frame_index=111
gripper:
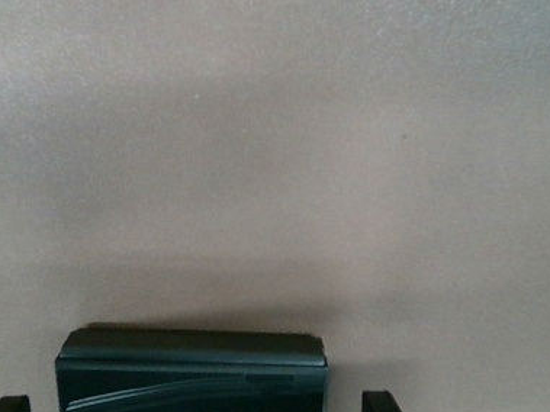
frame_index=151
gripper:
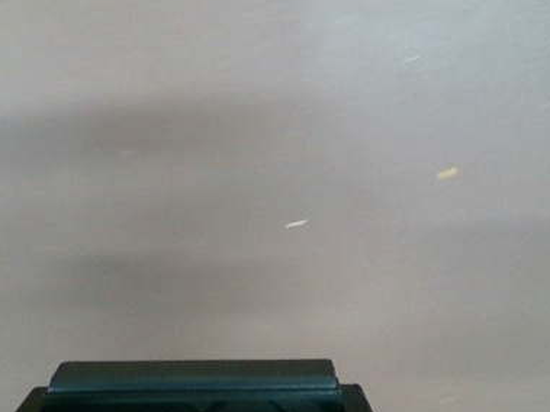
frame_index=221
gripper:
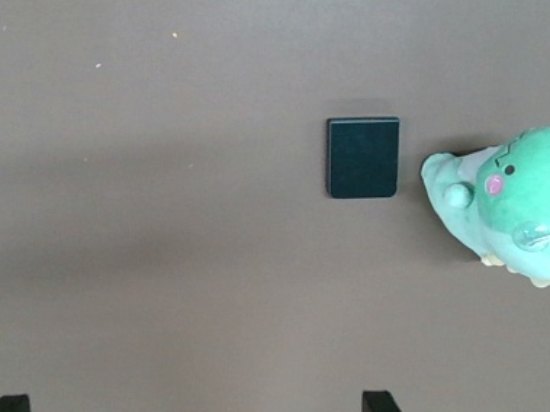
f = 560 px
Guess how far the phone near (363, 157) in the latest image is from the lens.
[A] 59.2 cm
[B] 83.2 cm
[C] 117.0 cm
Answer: A
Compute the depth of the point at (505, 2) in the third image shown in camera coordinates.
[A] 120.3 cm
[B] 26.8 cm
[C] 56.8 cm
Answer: C
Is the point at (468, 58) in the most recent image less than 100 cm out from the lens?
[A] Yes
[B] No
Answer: A
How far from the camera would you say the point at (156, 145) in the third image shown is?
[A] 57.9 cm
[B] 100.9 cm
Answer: A
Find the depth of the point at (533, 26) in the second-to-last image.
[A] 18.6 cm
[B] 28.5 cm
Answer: B
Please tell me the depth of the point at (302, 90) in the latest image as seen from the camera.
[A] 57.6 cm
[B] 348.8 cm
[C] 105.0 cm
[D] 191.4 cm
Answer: A
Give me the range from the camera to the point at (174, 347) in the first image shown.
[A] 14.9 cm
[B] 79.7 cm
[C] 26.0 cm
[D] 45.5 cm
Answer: A
